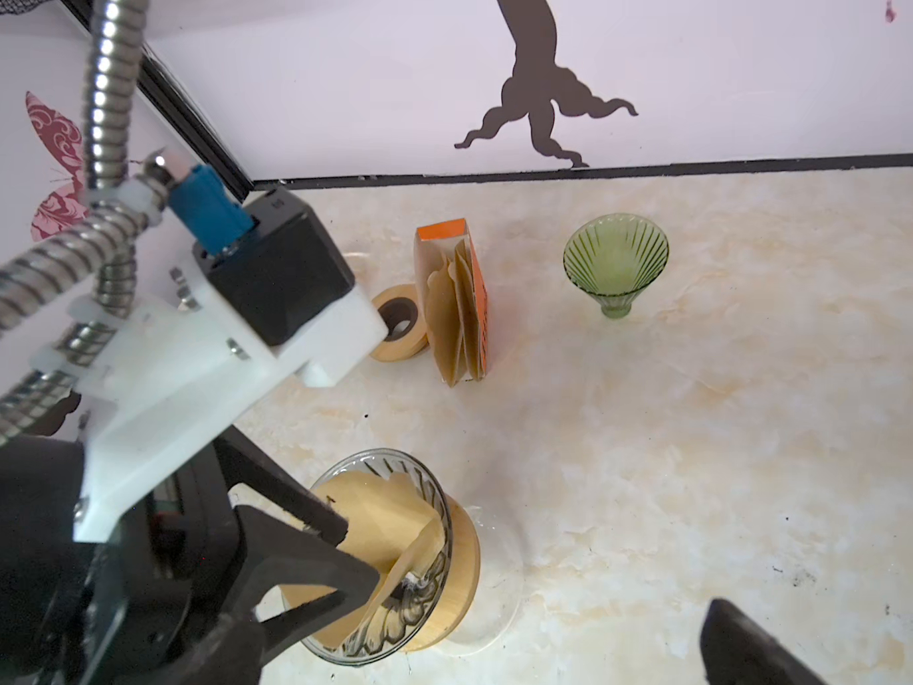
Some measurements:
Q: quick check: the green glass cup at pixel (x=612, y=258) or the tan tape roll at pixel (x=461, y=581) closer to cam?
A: tan tape roll
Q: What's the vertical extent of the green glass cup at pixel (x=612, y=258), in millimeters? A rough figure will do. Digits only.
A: 76
